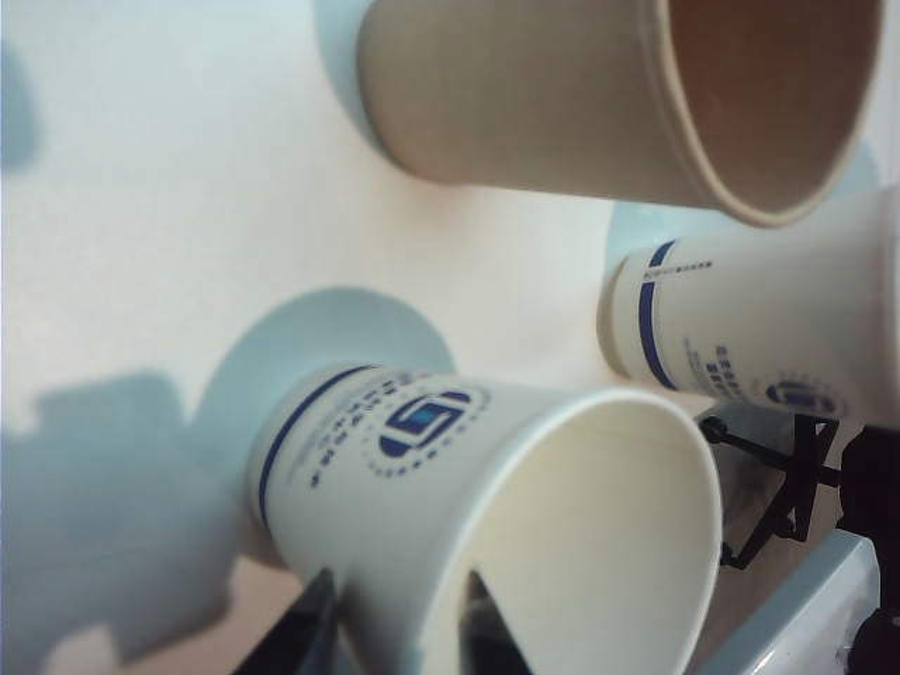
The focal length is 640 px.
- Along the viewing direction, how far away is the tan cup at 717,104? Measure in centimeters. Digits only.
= 14.0
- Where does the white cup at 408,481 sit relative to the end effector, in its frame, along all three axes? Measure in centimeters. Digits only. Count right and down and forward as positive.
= [0.1, -0.9, 1.4]
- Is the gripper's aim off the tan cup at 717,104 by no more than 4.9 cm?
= No.
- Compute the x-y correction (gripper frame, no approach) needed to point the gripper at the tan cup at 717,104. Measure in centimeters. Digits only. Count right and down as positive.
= [6.4, -5.6]
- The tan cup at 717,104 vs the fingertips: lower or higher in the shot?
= Higher.
